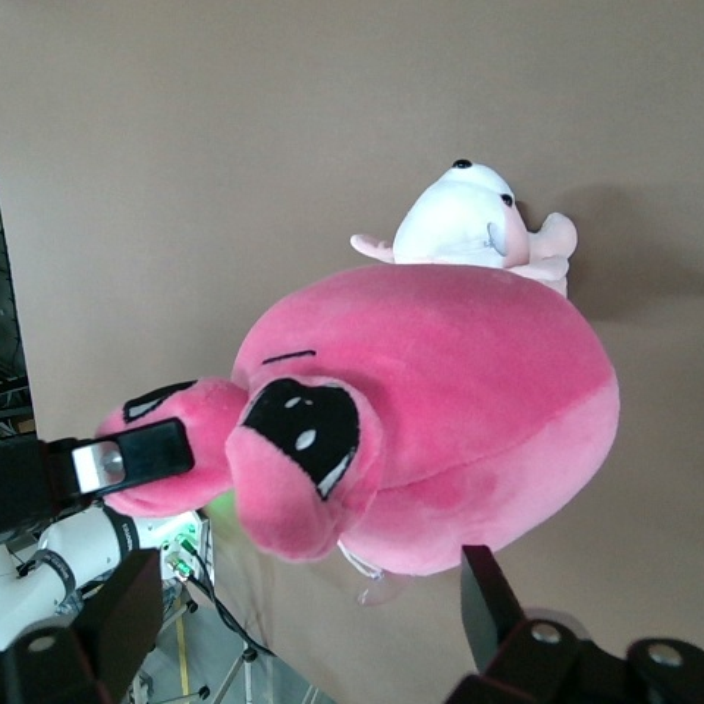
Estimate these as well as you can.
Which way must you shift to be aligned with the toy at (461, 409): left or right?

right

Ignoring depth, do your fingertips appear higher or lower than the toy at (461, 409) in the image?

lower

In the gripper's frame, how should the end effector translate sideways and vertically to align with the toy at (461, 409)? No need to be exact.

46 mm to the right, then 40 mm up

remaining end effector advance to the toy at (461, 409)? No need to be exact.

19 mm

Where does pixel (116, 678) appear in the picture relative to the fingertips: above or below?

below

